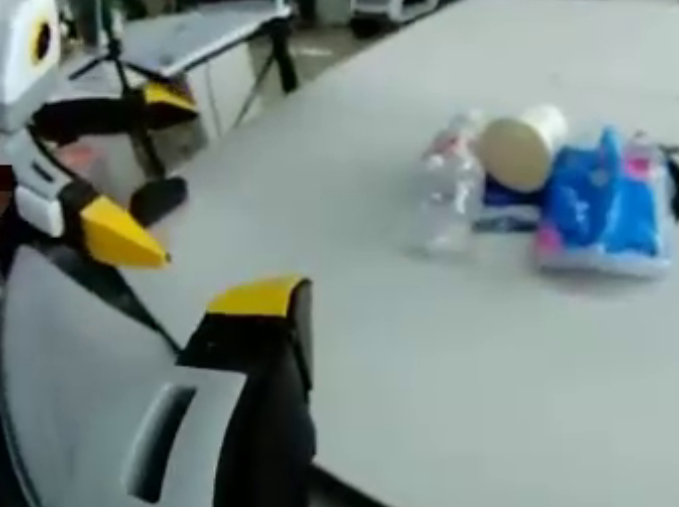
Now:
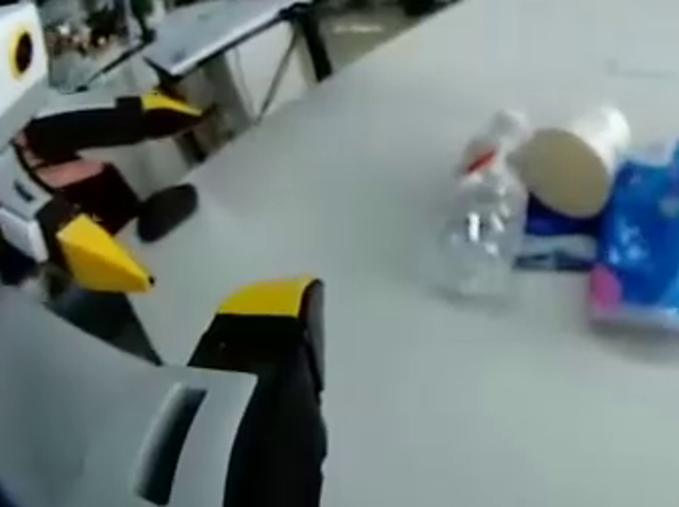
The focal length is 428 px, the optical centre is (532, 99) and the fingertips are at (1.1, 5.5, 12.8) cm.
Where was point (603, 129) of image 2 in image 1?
[545, 120]
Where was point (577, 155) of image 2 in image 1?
[525, 140]
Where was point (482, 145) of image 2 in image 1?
[445, 135]
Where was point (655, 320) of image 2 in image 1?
[588, 264]
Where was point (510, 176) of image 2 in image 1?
[470, 156]
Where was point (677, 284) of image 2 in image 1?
[605, 234]
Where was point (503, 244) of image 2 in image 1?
[465, 209]
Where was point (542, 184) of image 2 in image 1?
[497, 164]
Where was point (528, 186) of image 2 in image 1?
[485, 165]
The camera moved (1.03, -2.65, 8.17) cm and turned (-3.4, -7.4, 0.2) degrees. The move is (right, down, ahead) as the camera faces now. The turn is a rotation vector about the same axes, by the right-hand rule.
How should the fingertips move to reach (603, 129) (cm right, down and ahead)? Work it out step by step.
Same point in image 1: (545, 120)
Lens distortion: small
Without the rotation = (545, 120) rotated by (3.4, 7.4, -0.2) degrees = (601, 95)
Disparity in y = 95 - 129 = -34 px
Pixels from centre = 95 - 99 = -4 px
Depth = (focal length · move down - pixels from centre · move ahead) / disparity = (428 · (-2.65) - (-4) · 8.17) / (-34) = (-1134.2 - (-32.68)) / (-34) = -1101.52 / (-34) = 32.4 cm
Right of the camera = (x - centre x) · depth / focal length = (603 - 532) · 32.4 / 428 = 5.4 cm
Down from the camera = (y - centre y) · depth / focal length = (129 - 99) · 32.4 / 428 = 2.3 cm
From the fingertips = (right, down, depth) - fingertips = (5.4, 2.3, 32.4) - (1.1, 5.5, 12.8) = (4.3, -3.2, 19.6) cm
Between the fingers? no
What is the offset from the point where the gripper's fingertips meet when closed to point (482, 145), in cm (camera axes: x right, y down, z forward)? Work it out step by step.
Same point in image 1: (445, 135)
Lens distortion: small
Without the rotation = (445, 135) rotated by (3.4, 7.4, -0.2) degrees = (502, 109)
Disparity in y = 109 - 145 = -36 px
Pixels from centre = 109 - 99 = 10 px
Depth = (focal length · move down - pixels from centre · move ahead) / disparity = (428 · (-2.65) - 10 · 8.17) / (-36) = (-1134.2 - 81.7) / (-36) = -1215.9 / (-36) = 33.8 cm
Right of the camera = (x - centre x) · depth / focal length = (482 - 532) · 33.8 / 428 = -3.9 cm
Down from the camera = (y - centre y) · depth / focal length = (145 - 99) · 33.8 / 428 = 3.6 cm
From the fingertips = (right, down, depth) - fingertips = (-3.9, 3.6, 33.8) - (1.1, 5.5, 12.8) = (-5.0, -1.9, 21.0) cm
Between the fingers? no
